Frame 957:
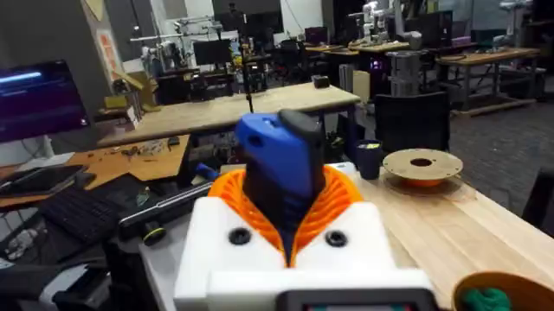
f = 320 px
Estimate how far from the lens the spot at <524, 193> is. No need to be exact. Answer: 8ft
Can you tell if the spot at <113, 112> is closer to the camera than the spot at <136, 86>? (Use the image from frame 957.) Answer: Yes
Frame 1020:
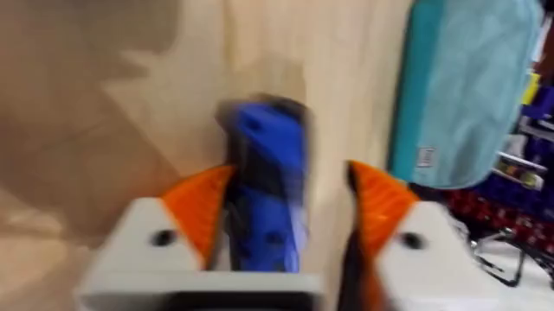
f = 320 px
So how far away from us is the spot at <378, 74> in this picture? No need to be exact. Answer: 1ft
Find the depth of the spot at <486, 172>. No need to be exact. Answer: 1ft
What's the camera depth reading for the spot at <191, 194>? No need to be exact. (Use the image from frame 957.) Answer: 1ft
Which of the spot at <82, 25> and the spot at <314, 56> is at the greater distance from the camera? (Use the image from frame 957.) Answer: The spot at <314, 56>
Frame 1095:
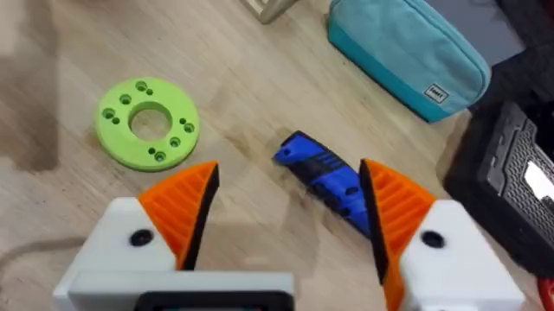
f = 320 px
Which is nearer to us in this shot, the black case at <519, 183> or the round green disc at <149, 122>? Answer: The round green disc
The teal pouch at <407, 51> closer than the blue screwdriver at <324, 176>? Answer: No
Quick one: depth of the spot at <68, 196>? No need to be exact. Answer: 1ft
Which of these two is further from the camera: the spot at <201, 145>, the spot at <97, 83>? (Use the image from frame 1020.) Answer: The spot at <201, 145>
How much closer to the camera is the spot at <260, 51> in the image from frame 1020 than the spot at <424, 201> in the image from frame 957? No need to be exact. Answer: 2ft
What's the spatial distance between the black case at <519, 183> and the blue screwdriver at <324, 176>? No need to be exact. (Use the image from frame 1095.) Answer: 1ft
